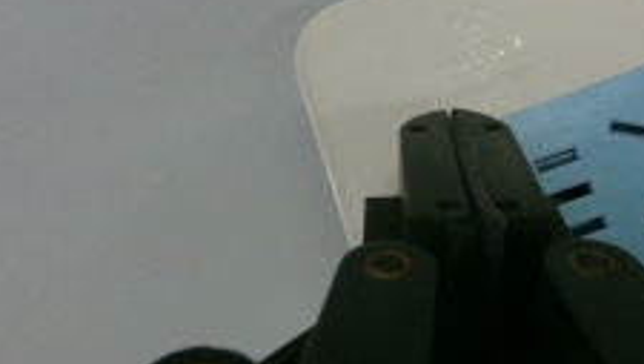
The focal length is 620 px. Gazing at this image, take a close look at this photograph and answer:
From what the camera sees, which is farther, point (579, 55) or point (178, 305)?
point (178, 305)

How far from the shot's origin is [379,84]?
117 millimetres

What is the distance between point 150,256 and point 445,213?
0.10m

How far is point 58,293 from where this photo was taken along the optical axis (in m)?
0.16

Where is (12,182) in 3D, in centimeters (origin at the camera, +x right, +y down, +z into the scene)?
(-7.8, -0.1, 16.9)

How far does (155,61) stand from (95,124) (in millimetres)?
22

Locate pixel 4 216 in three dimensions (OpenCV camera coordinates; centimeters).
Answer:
(-7.9, 0.8, 16.8)

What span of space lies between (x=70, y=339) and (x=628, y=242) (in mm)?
129

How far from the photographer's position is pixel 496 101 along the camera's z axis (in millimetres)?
111

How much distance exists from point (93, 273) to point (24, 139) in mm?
41

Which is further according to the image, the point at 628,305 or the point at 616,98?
the point at 616,98

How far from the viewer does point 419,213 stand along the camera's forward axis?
0.08 meters

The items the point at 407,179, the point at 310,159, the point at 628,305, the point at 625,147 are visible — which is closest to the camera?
the point at 628,305

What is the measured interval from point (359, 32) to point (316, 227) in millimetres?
49

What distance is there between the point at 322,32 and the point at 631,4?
0.06 m

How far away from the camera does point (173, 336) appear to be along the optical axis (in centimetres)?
15.4

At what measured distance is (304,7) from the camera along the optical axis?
154 mm

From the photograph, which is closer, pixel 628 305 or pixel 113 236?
pixel 628 305

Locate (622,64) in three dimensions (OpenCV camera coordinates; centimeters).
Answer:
(5.5, -2.1, 10.5)

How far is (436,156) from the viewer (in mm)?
87

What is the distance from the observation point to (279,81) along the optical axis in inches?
6.05

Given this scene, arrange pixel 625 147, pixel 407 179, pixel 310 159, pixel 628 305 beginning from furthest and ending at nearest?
pixel 310 159
pixel 625 147
pixel 407 179
pixel 628 305

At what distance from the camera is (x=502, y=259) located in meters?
0.07
